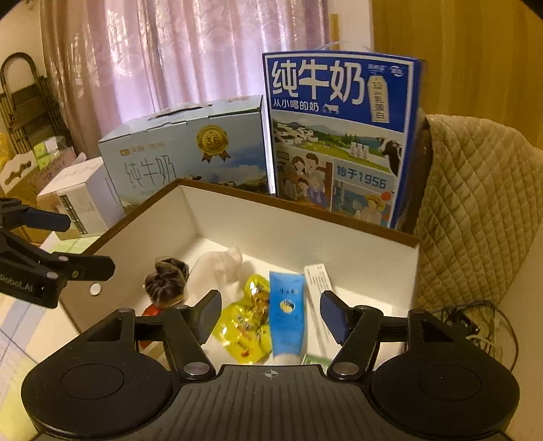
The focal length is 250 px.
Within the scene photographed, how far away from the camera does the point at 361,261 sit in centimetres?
27.8

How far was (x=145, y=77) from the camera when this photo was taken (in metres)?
1.072

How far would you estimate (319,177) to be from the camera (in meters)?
0.385

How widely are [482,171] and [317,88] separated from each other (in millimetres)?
351

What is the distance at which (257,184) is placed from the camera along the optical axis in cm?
39.1

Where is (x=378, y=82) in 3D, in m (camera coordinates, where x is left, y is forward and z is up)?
(-0.126, 0.239, 0.178)

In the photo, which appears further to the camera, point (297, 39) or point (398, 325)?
point (297, 39)

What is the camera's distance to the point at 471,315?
0.538m

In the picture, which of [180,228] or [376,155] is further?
[180,228]

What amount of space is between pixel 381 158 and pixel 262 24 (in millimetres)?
1066

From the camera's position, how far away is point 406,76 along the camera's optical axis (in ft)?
0.696

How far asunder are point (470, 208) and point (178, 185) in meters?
0.534

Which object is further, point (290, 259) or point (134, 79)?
point (134, 79)

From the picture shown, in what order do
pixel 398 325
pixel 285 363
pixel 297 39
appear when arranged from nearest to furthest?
pixel 398 325 → pixel 285 363 → pixel 297 39

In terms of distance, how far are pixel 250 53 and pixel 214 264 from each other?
1.147 meters

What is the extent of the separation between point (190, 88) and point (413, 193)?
122.5 centimetres

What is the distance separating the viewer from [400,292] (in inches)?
10.38

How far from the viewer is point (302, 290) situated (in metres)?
0.318

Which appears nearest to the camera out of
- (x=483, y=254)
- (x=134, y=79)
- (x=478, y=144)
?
(x=478, y=144)

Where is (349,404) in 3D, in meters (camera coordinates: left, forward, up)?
(-0.017, 0.045, -0.037)

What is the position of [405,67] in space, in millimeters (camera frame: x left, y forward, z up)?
(-149, 207, 184)

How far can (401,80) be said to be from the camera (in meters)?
0.219

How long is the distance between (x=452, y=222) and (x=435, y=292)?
21.8cm
